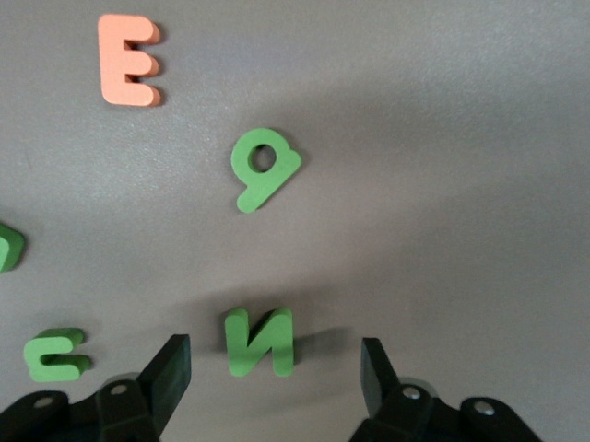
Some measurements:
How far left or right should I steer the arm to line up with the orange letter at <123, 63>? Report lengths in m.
Left by 0.055 m
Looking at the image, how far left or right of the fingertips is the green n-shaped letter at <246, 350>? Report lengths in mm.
Left by 13 mm
